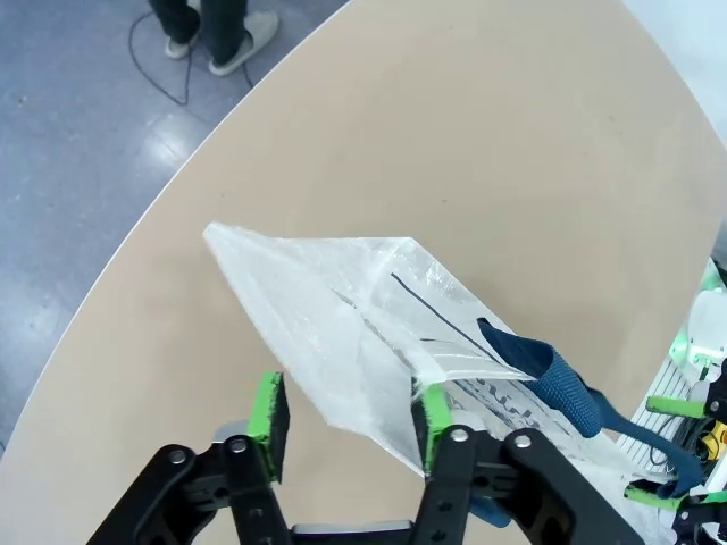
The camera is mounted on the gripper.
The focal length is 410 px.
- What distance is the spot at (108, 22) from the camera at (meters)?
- Roughly 1.089 m from the viewpoint.
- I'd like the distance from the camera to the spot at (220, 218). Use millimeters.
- It's 345 mm away.
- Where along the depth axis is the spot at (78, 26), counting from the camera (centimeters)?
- 106.6 cm, roughly.
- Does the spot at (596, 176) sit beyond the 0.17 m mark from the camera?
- Yes
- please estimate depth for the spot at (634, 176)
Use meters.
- Roughly 0.434 m.
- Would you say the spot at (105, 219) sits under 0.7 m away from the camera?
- No
